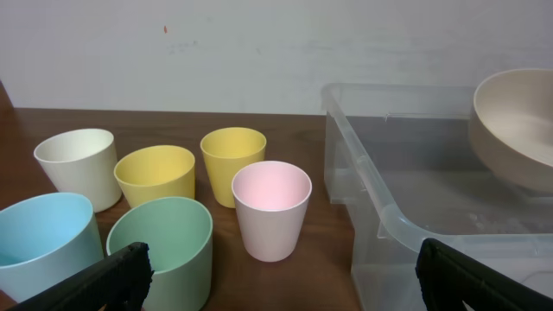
The translation of the yellow bowl seen at (154, 171) that puts it where the mint cup seen at (169, 224) is, in camera coordinates, is 4 centimetres to the right, 4 centimetres down and 7 centimetres back.
Out of the pink cup seen at (271, 182) and the beige bowl seen at (511, 117), the one positioned closer to the gripper's fingertips is the pink cup.
